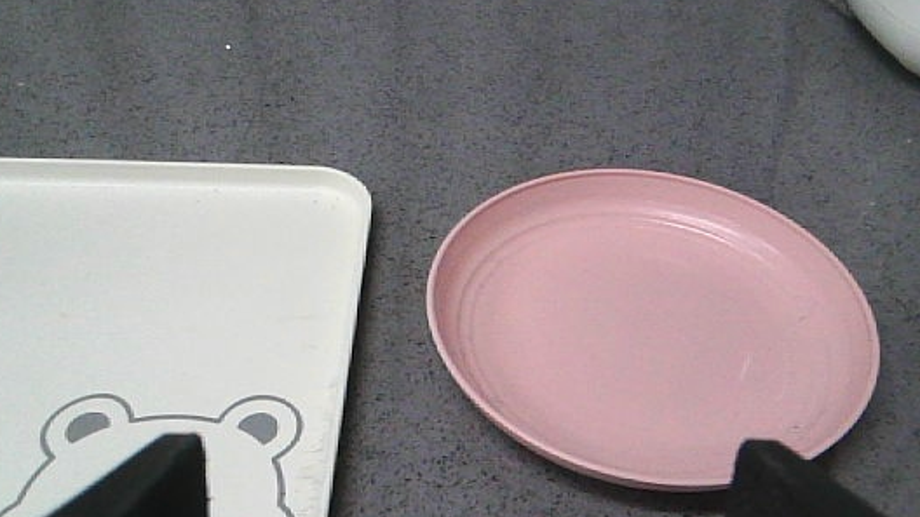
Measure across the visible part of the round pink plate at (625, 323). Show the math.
Real size ≈ 19.5 cm
Edge pixels: (428, 278), (875, 381)
Size in the image = √((875 - 428)² + (381 - 278)²) = 459 px
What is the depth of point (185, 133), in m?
0.529
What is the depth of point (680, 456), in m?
0.354
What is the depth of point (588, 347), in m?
0.399
